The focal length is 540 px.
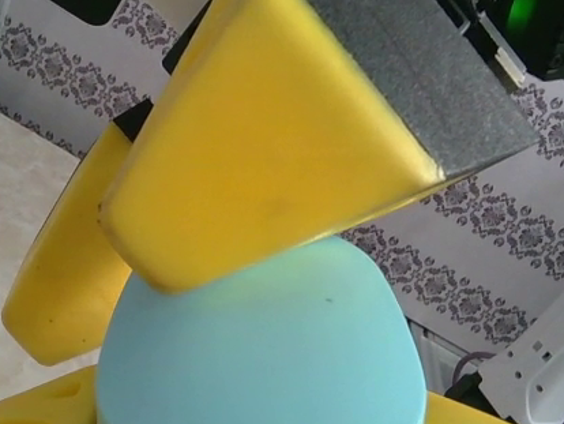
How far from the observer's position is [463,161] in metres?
0.075

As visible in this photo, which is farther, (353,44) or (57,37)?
(57,37)

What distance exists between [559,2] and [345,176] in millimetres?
165

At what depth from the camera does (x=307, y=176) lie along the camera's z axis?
6.8 cm

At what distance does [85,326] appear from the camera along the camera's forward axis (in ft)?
0.371

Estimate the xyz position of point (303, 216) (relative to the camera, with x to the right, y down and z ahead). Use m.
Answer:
(0.003, 0.001, 0.069)

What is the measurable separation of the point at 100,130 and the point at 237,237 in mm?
791

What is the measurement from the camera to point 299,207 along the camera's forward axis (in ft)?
0.226

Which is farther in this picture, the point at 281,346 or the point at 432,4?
the point at 432,4

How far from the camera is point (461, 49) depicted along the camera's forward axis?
8.7 centimetres

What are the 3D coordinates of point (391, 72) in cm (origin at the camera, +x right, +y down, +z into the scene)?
(1.4, -1.8, 7.2)

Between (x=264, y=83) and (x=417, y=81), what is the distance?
0.023 metres

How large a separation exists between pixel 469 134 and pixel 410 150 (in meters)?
0.015

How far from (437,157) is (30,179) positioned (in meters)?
0.663

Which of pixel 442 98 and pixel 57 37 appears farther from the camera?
pixel 57 37

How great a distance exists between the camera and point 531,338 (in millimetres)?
457

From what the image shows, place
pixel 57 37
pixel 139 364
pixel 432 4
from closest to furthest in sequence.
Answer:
1. pixel 139 364
2. pixel 432 4
3. pixel 57 37

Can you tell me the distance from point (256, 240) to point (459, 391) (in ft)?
1.582

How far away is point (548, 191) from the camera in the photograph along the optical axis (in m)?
0.738

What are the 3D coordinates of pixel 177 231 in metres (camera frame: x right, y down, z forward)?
(-0.014, 0.002, 0.069)

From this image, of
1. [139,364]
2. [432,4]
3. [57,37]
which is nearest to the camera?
[139,364]

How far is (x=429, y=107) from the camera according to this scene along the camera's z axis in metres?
0.075

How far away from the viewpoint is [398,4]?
0.080 m
